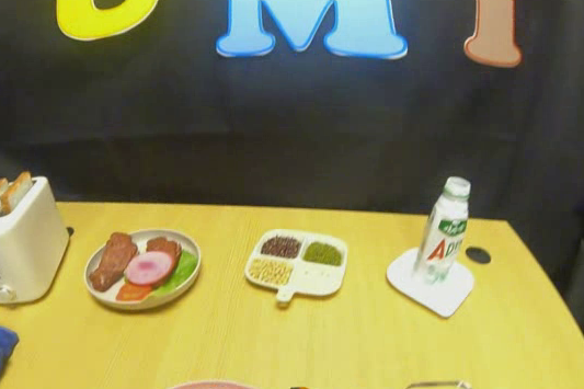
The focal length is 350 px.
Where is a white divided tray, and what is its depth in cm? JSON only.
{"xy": [297, 264], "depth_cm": 57.0}
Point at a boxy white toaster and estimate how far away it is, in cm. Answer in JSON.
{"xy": [14, 251], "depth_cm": 42.9}
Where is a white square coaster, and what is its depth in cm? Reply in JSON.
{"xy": [431, 295], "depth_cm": 50.1}
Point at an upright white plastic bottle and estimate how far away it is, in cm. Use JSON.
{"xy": [446, 229], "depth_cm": 45.6}
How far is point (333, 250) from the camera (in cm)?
60.1
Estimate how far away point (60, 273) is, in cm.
56.9
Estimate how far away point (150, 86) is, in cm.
61.5
